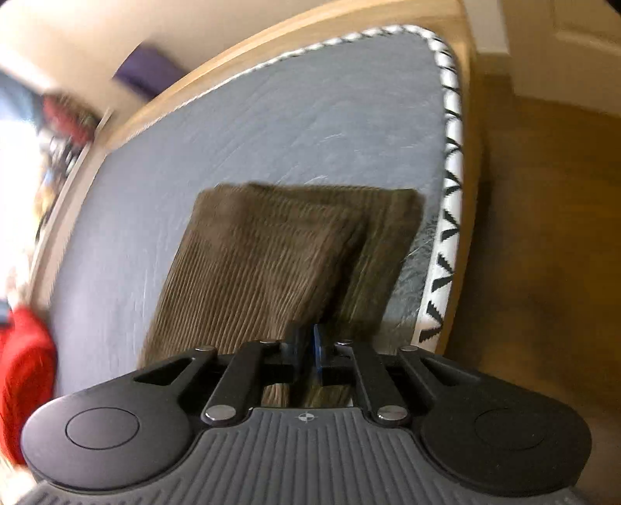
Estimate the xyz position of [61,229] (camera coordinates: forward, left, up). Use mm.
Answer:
(963, 1139, 152)

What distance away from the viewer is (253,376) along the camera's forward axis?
2.99 inches

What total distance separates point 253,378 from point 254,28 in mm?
1007

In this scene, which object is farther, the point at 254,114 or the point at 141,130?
the point at 141,130

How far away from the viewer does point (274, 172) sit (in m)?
0.335

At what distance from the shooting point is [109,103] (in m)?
0.971

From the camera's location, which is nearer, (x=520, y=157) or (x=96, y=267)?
(x=520, y=157)

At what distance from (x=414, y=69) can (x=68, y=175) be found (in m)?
1.527

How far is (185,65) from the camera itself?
0.898 m

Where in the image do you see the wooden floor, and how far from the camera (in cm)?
[543, 232], 43.9 cm

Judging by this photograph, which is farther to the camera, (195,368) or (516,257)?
(516,257)

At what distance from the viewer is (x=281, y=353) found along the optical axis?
10.0 cm

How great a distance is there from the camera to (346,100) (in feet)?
1.011

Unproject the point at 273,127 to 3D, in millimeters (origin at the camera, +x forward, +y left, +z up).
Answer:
(378, 52, 191)

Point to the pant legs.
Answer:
[264, 264]

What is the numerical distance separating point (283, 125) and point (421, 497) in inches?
16.01

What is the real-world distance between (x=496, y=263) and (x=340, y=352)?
523 millimetres

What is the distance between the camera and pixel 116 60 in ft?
2.785

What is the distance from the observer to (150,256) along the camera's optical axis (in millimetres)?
444
